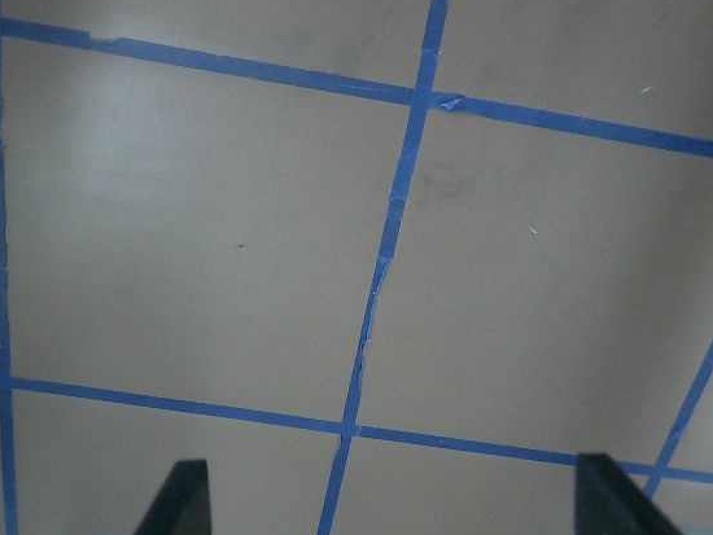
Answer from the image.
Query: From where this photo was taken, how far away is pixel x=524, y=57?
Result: The distance from the camera to pixel x=524, y=57 is 0.336 metres.
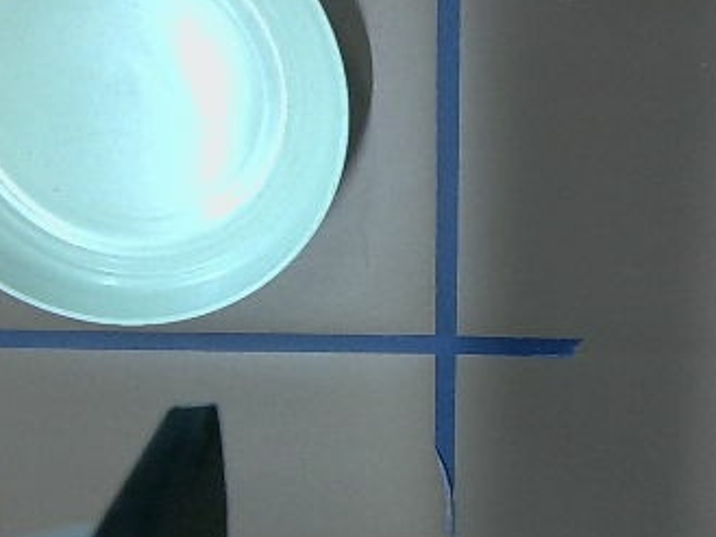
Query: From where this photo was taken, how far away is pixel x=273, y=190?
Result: The distance from the camera to pixel x=273, y=190 is 0.438 metres.
